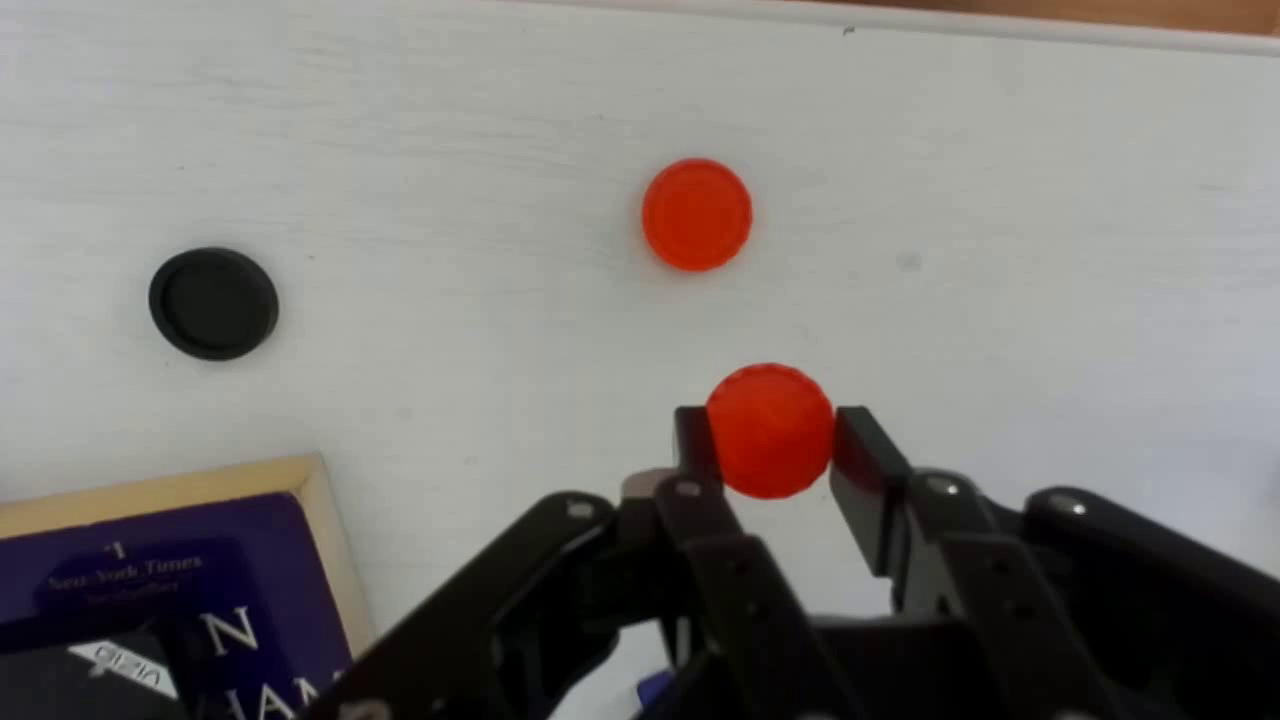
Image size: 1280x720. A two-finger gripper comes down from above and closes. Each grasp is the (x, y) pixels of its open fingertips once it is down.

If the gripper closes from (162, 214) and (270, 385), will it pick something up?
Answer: Yes

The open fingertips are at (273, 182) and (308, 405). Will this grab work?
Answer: No

